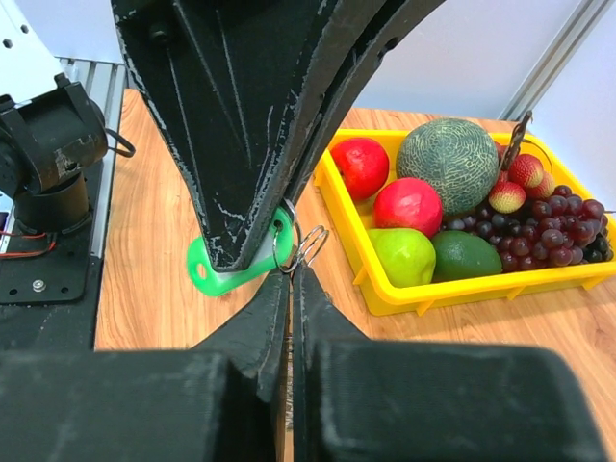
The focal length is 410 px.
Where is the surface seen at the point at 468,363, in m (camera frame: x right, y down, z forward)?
(0.013, 0.011, 0.034)

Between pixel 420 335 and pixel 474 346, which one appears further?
pixel 420 335

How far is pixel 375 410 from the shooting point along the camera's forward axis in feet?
0.103

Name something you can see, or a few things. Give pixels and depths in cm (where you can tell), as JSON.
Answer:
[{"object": "flat green plastic tag", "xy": [218, 277], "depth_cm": 13.7}, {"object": "thin silvery wire rings", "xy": [307, 246]}]

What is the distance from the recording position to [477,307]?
18.67 inches

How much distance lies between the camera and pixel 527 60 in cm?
74.7

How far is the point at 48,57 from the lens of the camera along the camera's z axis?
11.67 inches

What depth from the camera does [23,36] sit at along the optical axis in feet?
0.925

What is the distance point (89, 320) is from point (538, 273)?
44.3cm

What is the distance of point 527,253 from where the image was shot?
18.10 inches

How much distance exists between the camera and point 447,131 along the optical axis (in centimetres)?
48.0

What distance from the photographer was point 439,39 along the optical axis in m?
0.679

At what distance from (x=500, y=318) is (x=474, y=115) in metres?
0.487

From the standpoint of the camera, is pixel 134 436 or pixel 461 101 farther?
pixel 461 101

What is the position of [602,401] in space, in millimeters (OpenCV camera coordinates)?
(301, 175, 433)

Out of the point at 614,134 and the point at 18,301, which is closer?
the point at 18,301

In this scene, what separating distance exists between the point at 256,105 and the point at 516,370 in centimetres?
9.5

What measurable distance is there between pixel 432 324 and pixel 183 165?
0.382 meters
